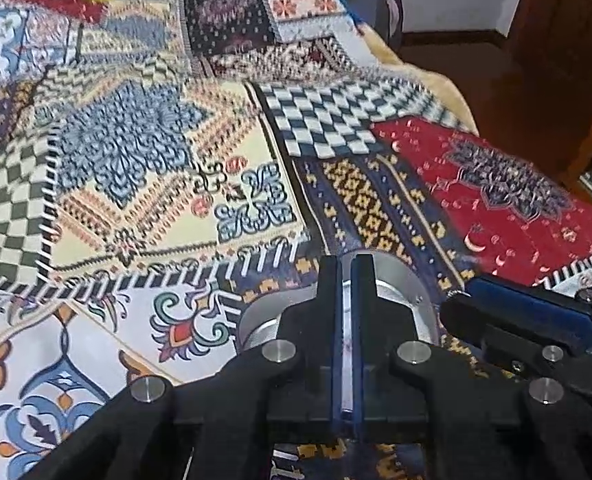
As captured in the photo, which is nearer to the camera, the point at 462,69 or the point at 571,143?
the point at 571,143

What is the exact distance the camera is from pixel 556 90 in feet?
5.29

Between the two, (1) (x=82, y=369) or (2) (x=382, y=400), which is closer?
(2) (x=382, y=400)

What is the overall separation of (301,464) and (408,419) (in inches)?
5.42

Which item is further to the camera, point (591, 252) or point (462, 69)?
point (462, 69)

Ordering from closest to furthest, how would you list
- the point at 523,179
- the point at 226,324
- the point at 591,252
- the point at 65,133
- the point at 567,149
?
the point at 226,324 → the point at 591,252 → the point at 65,133 → the point at 523,179 → the point at 567,149

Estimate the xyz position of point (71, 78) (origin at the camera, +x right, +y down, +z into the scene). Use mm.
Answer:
(-268, -172, 416)

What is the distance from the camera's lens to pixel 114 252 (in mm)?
247

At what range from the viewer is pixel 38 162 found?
279mm

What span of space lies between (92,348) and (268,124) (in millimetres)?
208

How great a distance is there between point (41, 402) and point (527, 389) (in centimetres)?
20.5

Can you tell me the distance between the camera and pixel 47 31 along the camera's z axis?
1.430 ft

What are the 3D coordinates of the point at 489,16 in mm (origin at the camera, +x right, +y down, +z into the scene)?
(986, -1128, 1777)

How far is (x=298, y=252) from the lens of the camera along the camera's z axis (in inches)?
10.23

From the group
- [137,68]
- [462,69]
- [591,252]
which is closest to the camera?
[591,252]

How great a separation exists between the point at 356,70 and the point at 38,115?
1.401ft

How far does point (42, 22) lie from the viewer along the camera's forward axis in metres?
0.43

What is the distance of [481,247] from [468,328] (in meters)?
0.14

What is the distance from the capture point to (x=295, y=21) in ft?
2.01

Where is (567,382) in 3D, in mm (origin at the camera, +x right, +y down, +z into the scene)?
(52, 31, 68)

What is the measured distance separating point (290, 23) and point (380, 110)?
12.84 inches

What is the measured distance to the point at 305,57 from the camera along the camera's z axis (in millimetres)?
582

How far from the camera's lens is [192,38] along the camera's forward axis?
60.3cm
